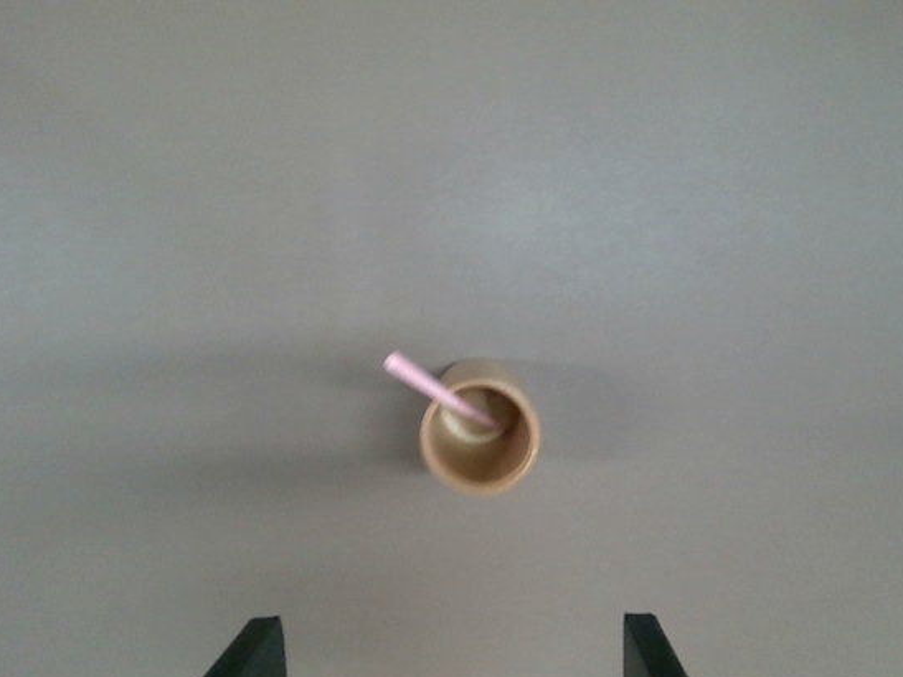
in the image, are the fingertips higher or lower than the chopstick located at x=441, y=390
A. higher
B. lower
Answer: B
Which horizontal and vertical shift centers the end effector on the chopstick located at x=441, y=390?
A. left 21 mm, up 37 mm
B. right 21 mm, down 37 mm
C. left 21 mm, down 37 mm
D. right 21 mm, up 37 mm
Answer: A
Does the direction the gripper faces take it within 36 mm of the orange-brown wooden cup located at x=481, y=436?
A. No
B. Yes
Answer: B
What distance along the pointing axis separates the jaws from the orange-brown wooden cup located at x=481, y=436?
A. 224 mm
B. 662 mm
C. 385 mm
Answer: C
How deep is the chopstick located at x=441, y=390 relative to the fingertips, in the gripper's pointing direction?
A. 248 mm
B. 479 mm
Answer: A
